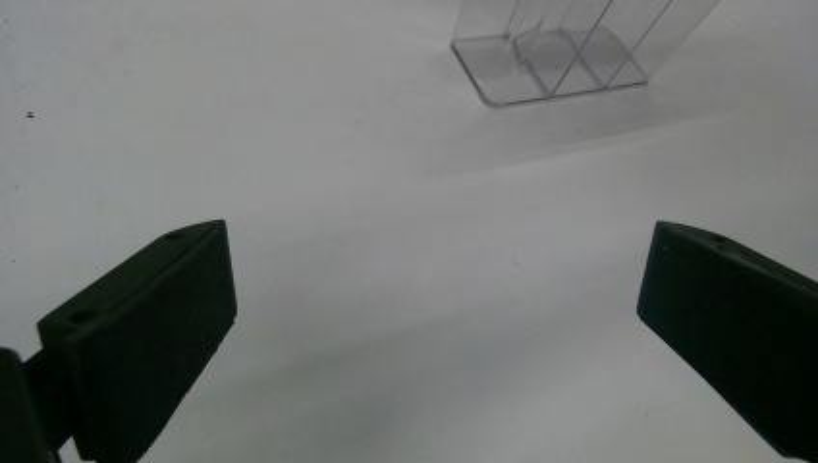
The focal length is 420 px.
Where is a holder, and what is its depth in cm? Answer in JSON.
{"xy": [541, 49], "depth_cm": 21.1}
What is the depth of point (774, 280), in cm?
6.8
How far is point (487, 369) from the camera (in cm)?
16.9
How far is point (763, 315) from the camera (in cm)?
7.0
